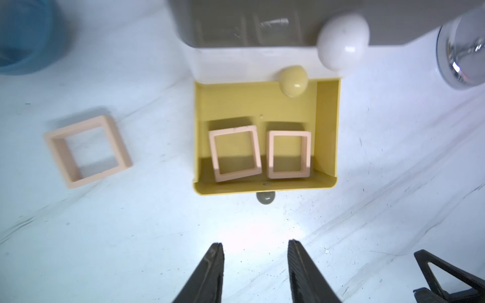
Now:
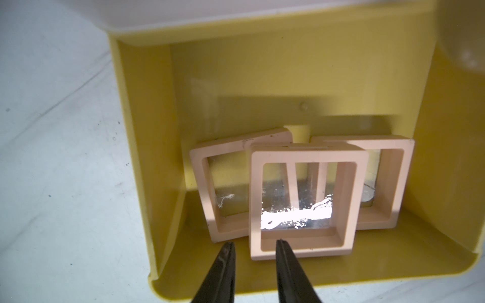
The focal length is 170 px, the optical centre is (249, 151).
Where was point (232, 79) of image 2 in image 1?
[227, 102]
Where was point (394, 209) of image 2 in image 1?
[307, 166]
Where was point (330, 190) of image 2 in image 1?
[275, 156]
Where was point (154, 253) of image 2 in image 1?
[197, 168]
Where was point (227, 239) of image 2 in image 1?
[225, 180]
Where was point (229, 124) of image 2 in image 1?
[226, 123]
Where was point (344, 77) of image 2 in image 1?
[279, 104]
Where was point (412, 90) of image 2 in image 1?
[310, 111]
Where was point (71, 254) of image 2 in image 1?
[127, 199]
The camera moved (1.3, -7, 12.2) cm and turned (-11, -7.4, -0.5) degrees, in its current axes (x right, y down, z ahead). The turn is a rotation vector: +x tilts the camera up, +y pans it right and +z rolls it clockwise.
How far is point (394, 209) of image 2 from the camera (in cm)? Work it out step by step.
Match in image 1: (307, 166)
Lens distortion: small
Without the rotation = (307, 166) rotated by (11, 7.4, 0.5) degrees = (333, 134)
Disparity in y = 134 - 209 = -75 px
Pixels from centre = 134 - 151 = -17 px
Depth = (focal length * move down - pixels from centre * move ahead) / disparity = (170 * (-7) - (-17) * 12.2) / (-75) = (-1190 - (-207.4)) / (-75) = -982.6 / (-75) = 13.1 cm
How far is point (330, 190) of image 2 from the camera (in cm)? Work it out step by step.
Match in image 1: (275, 156)
Lens distortion: small
Without the rotation = (275, 156) rotated by (11, 7.4, 0.5) degrees = (299, 123)
Disparity in y = 123 - 190 = -67 px
Pixels from centre = 123 - 151 = -28 px
Depth = (focal length * move down - pixels from centre * move ahead) / disparity = (170 * (-7) - (-28) * 12.2) / (-67) = (-1190 - (-341.6)) / (-67) = -848.4 / (-67) = 12.7 cm
